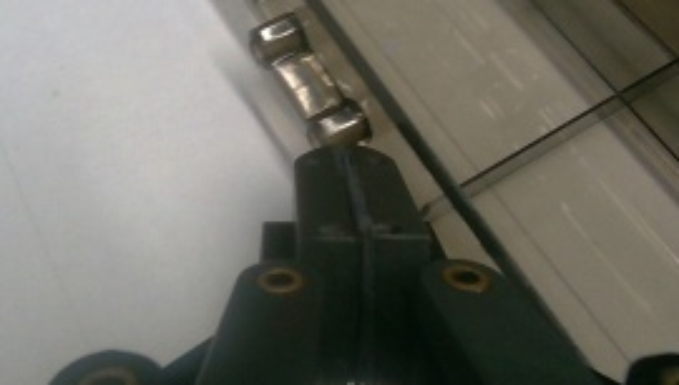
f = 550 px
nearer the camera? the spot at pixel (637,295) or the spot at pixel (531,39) spot at pixel (637,295)
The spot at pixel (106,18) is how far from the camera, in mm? 134
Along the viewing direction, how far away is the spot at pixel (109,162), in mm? 120
